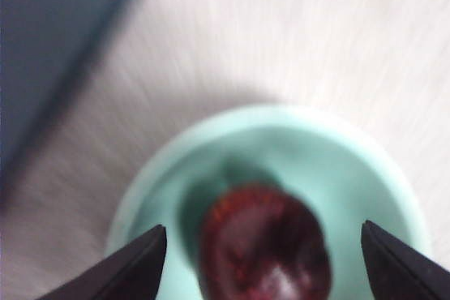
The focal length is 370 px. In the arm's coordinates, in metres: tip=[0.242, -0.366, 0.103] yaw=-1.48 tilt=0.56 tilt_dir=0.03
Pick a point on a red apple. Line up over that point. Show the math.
Red apple: at (265, 273)
Spot straight below the gripper: (265, 231)
Gap right in the image: about 0.000 m
Gap up in the image: about -0.016 m
Image right, in the arm's axes = (cos(yaw), sin(yaw)) = (cos(-1.48), sin(-1.48)) = (0.091, -0.996)
Image up, in the arm's axes = (-sin(yaw), cos(yaw)) = (0.996, 0.091)
Move = gap right * image right + gap up * image up = 0.000 * (0.091, -0.996) + (-0.016) * (0.996, 0.091) = (-0.016, -0.001) m
Goal = tip + move = (0.242, -0.366) + (-0.016, -0.001) = (0.226, -0.367) m
Distance to move = sqrt((-0.016)^2 + (-0.001)^2) = 0.016 m
Lined up before the move (within 0.02 m)? 0.016 < 0.02, so yes
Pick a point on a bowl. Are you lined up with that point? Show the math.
Bowl: at (297, 148)
Spot straight below the gripper: (265, 231)
Gap right in the image: about 0.016 m
Gap up in the image: about 0.037 m
Image right, in the arm's axes = (cos(yaw), sin(yaw)) = (cos(-1.48), sin(-1.48)) = (0.091, -0.996)
Image up, in the arm's axes = (-sin(yaw), cos(yaw)) = (0.996, 0.091)
Move = gap right * image right + gap up * image up = 0.016 * (0.091, -0.996) + 0.037 * (0.996, 0.091) = (0.038, -0.013) m
Goal = tip + move = (0.242, -0.366) + (0.038, -0.013) = (0.280, -0.379) m
Distance to move = sqrt(0.038^2 + (-0.013)^2) = 0.040 m
Lined up (within 0.02 m)? 0.040 >= 0.02, so no
